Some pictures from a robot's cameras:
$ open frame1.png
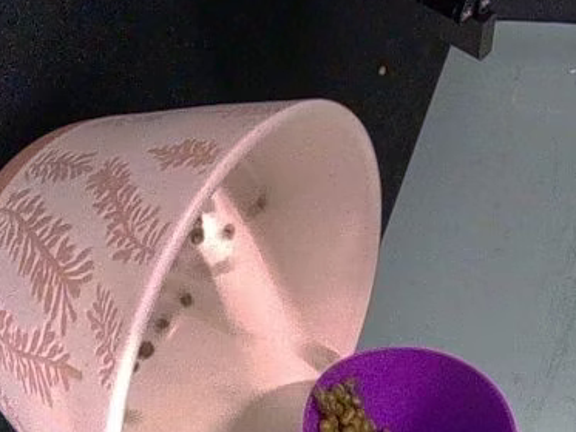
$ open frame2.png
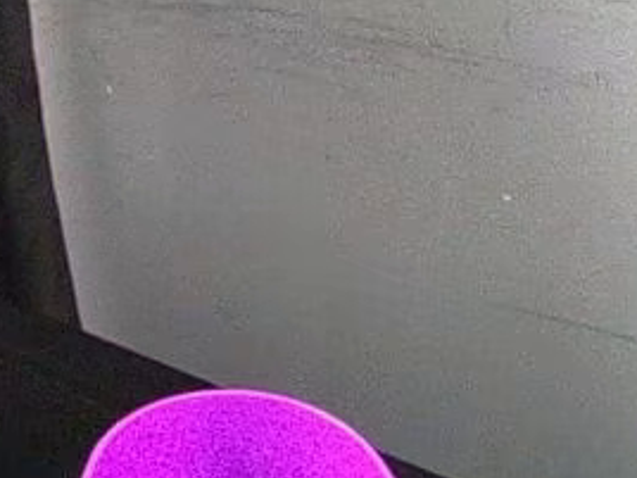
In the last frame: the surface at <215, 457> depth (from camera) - 165 mm
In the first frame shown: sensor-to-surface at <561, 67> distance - 755 mm
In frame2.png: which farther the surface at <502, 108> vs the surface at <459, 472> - The surface at <459, 472>
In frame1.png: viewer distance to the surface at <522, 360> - 671 mm
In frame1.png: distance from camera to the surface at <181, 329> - 242 mm
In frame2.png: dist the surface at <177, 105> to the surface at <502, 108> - 316 mm
